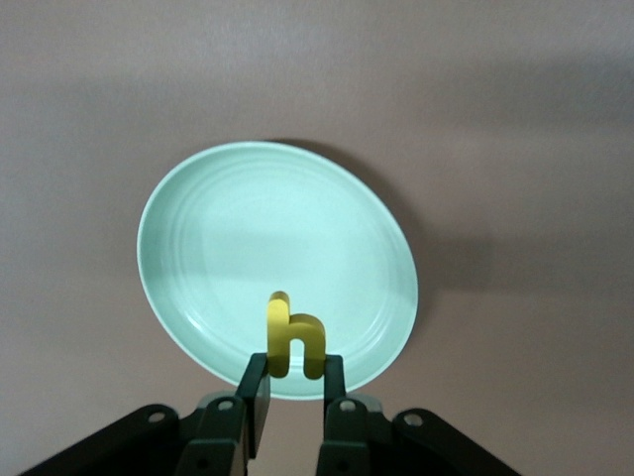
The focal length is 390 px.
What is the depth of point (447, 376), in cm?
29.6
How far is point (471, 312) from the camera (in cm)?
27.0
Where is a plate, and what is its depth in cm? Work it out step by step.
Pixel: (250, 220)
Opposite edges: (137, 257), (415, 271)
Span in pixels = √((415 − 137)² + (271 − 257)²) = 278 px
Physical span ≈ 19.5 cm
Distance from the camera = focal length × physical span ÷ span in pixels = 390 × 19.5 ÷ 278 = 27.4 cm
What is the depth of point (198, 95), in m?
0.248
